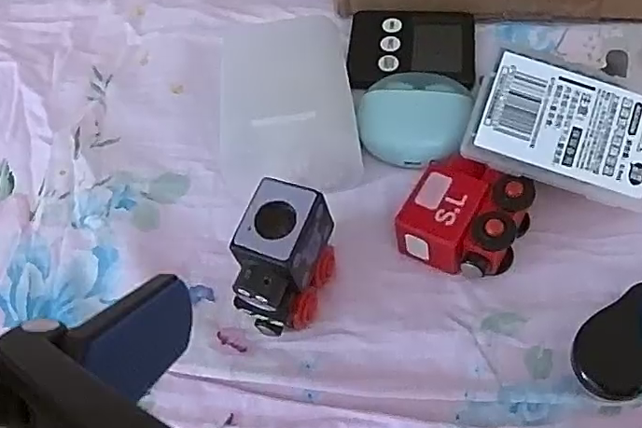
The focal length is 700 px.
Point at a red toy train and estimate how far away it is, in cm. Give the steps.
Location: (461, 221)
Endpoints: (407, 199), (519, 235)
Size in the image = √((519 − 407)² + (235 − 199)²) = 118 px
Actual size ≈ 5.0 cm
Distance = focal length × actual size ÷ size in the image = 700 × 5.0 ÷ 118 = 29.7 cm
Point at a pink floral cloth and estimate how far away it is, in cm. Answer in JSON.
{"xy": [35, 166], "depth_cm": 33.5}
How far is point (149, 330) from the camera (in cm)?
12.1
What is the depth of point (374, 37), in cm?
38.0
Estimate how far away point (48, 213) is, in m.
0.319
